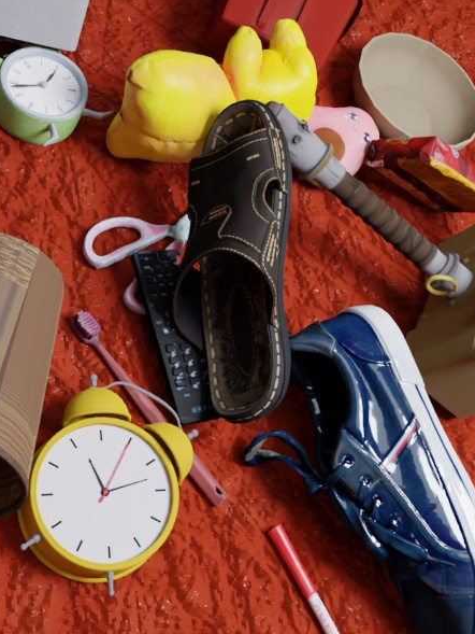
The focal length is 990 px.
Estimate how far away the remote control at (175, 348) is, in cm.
81.5
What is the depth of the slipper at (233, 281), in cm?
78.8
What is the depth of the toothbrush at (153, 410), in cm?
78.4
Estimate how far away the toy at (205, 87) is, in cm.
89.4
